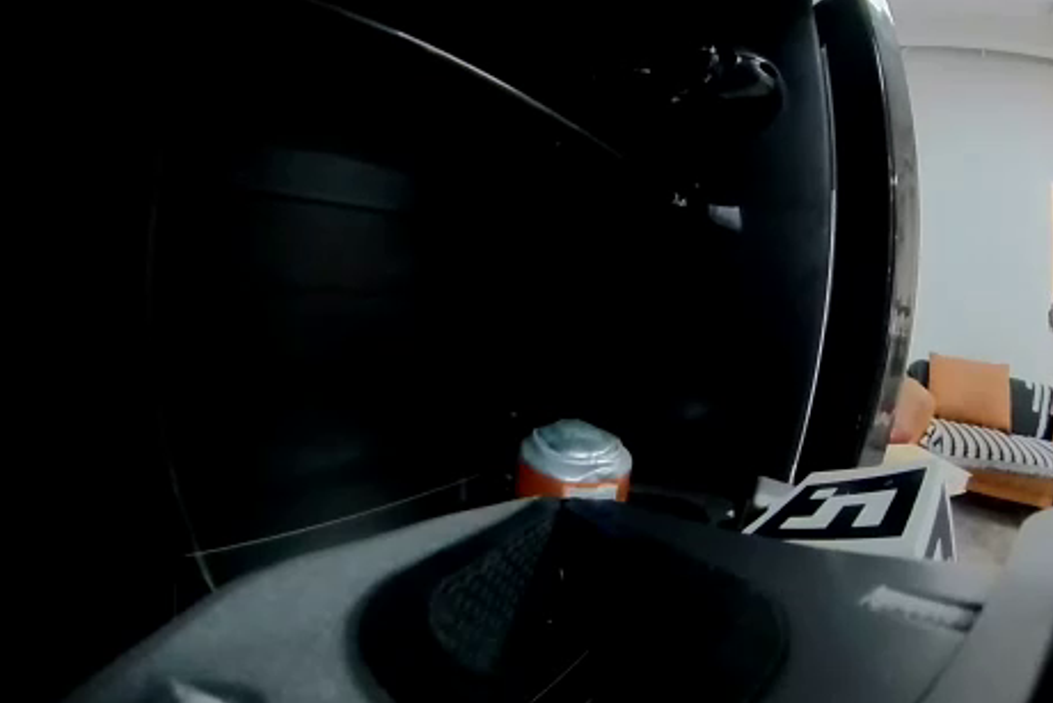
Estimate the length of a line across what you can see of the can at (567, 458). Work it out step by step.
True size ≈ 6.1 cm
Opposite edges: (521, 456), (630, 461)
Apparent size = sqrt((630 - 521)^2 + (461 - 456)^2) = 109 px
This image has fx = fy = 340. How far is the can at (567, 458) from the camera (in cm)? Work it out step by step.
Depth = focal length * true size / apparent size = 340 * 6.1 / 109 = 19.0 cm
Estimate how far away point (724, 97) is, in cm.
16.5
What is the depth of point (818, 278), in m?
0.176
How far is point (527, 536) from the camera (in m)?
0.091
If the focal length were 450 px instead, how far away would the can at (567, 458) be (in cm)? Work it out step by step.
Depth = focal length * true size / apparent size = 450 * 6.1 / 109 = 25.2 cm
